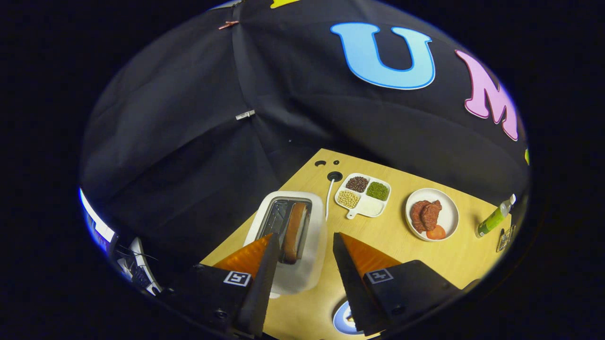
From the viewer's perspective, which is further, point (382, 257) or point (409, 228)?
point (409, 228)

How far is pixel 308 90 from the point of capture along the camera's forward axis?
535 mm

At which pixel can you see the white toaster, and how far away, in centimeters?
(312,264), 19.1 centimeters

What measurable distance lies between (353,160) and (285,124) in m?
0.387

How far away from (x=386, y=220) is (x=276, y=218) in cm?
31.8

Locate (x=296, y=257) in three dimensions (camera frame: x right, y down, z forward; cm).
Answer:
(-1.4, 12.9, 18.7)

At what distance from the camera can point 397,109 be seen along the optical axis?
399 mm

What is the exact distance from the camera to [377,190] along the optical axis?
46.3 centimetres

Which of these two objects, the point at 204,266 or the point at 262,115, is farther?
the point at 262,115

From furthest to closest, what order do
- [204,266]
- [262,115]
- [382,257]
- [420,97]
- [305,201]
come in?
[262,115] > [420,97] > [305,201] > [382,257] > [204,266]

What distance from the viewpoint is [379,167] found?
56.7 centimetres

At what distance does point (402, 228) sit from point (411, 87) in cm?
48.1

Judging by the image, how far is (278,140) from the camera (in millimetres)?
832

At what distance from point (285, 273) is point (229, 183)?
2.196 feet

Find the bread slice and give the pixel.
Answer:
[294, 232]

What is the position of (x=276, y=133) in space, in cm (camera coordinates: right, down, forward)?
(-16.2, -26.3, 79.2)

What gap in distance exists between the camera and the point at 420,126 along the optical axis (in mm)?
388

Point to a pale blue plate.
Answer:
(341, 319)

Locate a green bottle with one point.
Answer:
[494,219]

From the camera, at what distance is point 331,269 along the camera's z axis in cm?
30.4

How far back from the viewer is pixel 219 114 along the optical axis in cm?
55.3
